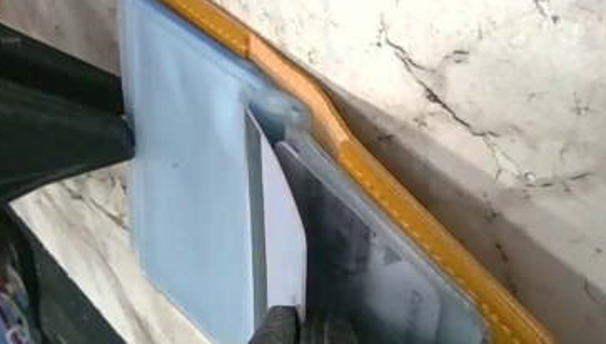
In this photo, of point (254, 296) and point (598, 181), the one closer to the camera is point (598, 181).
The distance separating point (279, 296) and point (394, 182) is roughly 44 mm.
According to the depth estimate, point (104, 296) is 340 mm from the camera.
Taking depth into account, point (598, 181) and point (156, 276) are 160 mm apart.
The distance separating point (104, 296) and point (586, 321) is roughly 268 mm.
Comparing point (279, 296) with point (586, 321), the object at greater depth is point (279, 296).
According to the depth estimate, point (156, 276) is 232 mm from the camera.
